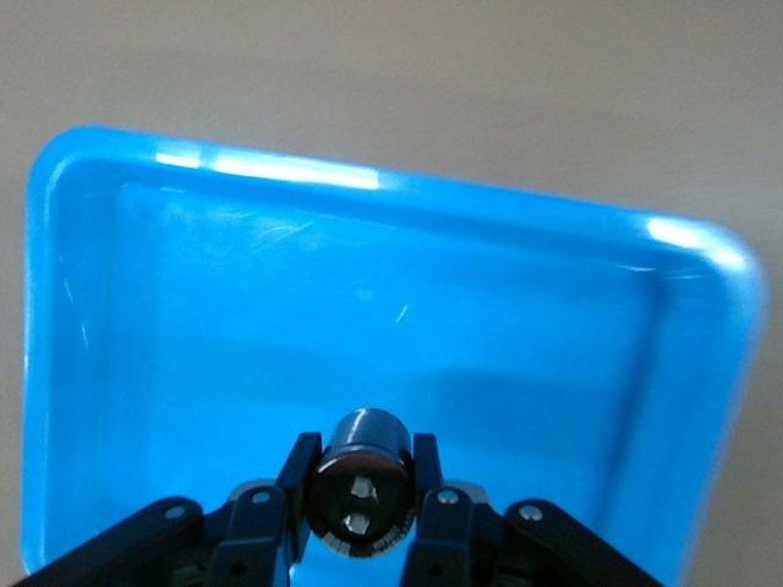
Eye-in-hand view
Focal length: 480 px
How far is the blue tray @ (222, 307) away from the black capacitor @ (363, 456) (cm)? Estimated: 15 centimetres.
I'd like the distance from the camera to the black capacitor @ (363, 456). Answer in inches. 5 inches or so.
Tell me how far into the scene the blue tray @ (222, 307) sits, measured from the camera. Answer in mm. About 249 millimetres.
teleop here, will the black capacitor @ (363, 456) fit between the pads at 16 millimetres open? no
